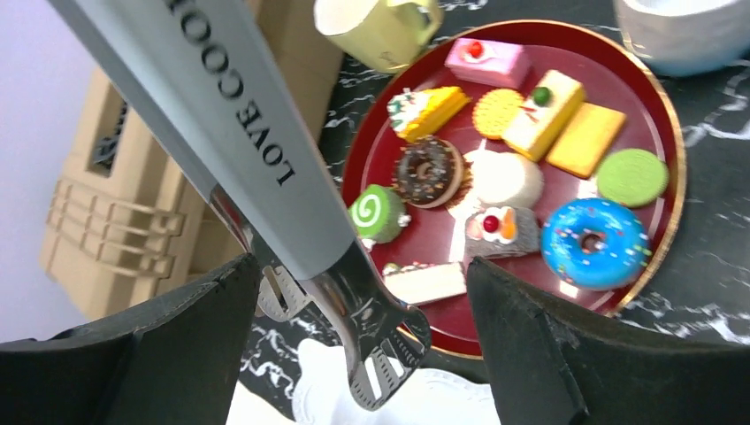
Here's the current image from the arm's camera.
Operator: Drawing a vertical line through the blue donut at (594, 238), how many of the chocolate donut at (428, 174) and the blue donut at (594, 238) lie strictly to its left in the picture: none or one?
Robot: one
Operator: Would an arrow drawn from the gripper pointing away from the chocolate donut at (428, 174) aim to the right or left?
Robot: left
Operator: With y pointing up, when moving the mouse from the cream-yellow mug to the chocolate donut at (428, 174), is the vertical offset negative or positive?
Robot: negative
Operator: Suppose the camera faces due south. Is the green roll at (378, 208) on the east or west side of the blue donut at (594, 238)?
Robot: east
